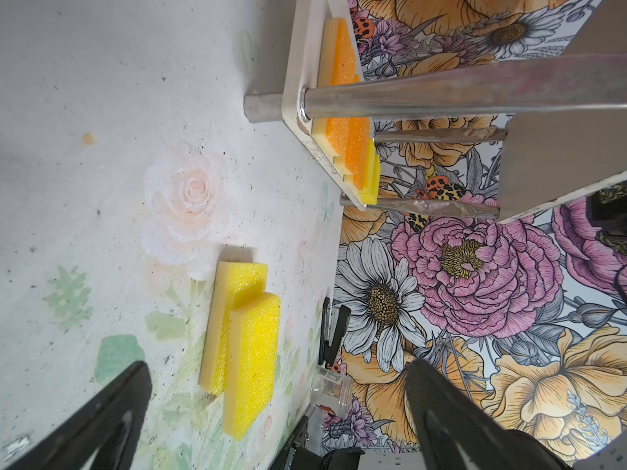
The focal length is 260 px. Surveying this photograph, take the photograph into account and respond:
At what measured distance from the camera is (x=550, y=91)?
188 mm

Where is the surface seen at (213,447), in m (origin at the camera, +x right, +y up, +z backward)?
(-0.110, -0.216, -0.281)

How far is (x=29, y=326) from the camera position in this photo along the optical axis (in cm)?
11.6

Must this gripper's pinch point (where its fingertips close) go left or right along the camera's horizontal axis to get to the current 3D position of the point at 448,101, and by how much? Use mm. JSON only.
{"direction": "right", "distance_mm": 110}

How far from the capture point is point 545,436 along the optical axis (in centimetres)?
66.8

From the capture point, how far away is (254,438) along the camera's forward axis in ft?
1.229

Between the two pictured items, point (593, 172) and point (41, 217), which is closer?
point (41, 217)

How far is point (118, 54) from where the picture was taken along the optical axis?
5.54 inches

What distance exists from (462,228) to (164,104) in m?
0.744

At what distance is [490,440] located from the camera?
2.71 inches

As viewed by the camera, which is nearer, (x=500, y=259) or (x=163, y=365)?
(x=163, y=365)

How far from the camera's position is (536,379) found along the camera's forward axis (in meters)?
0.675

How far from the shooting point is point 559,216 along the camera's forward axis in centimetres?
67.3

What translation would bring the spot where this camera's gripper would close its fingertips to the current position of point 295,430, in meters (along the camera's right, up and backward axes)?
(-0.028, -0.318, -0.441)

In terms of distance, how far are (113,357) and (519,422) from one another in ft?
2.824

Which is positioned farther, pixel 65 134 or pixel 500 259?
pixel 500 259

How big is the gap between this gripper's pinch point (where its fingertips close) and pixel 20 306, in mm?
131

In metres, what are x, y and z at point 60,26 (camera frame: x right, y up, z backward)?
(-0.125, 0.097, -0.113)

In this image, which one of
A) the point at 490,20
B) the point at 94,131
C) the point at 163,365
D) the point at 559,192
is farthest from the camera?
the point at 490,20

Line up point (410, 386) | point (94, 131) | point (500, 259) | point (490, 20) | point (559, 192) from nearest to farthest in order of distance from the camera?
point (410, 386)
point (94, 131)
point (559, 192)
point (490, 20)
point (500, 259)

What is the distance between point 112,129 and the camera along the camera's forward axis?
143 millimetres

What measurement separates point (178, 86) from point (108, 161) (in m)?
0.079

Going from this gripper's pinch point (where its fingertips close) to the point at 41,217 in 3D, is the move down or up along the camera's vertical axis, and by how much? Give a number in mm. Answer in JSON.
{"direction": "up", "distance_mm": 56}

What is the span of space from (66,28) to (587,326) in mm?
933

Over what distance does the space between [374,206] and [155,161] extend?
1.909 ft

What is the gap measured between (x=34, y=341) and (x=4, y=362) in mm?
12

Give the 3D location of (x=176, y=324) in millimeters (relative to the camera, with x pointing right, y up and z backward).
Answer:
(-114, -70, -208)
